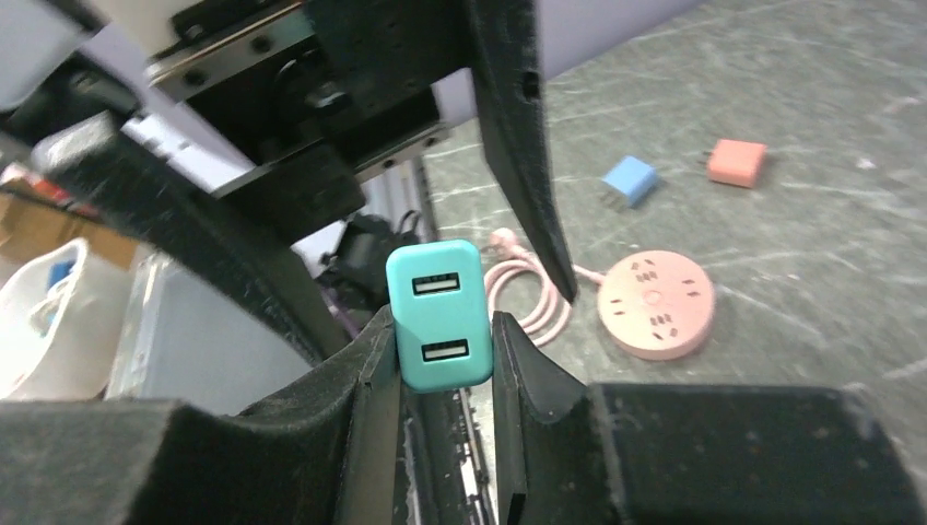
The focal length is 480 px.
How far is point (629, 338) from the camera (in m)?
0.427
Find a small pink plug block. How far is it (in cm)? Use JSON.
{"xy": [735, 161], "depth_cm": 47.1}
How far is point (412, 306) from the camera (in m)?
0.127
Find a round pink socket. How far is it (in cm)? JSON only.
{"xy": [655, 290], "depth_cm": 43.8}
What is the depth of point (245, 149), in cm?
16.3
